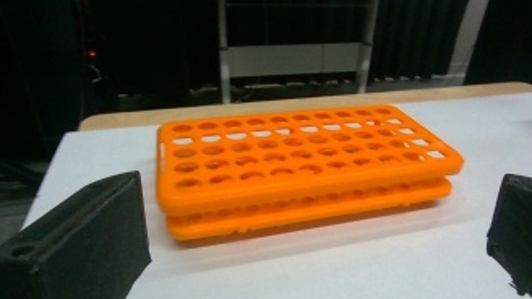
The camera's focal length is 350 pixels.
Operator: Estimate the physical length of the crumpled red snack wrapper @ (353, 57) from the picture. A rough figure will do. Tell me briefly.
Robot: I can't spot any crumpled red snack wrapper.
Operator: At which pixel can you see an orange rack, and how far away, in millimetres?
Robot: (296, 164), 273 millimeters
